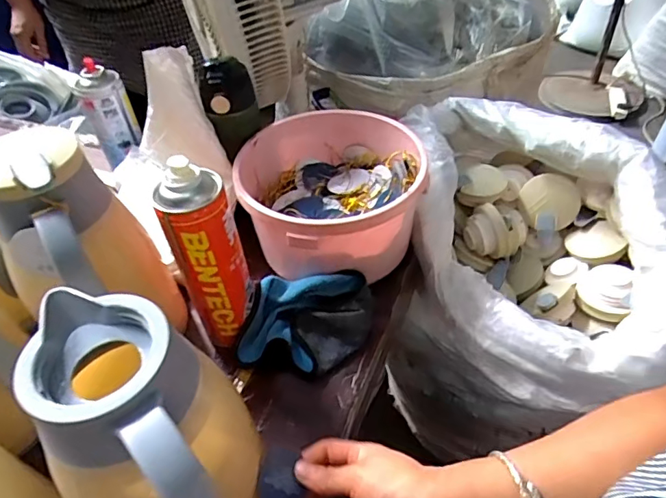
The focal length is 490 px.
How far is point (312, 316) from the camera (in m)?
0.52
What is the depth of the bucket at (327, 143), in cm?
59.9
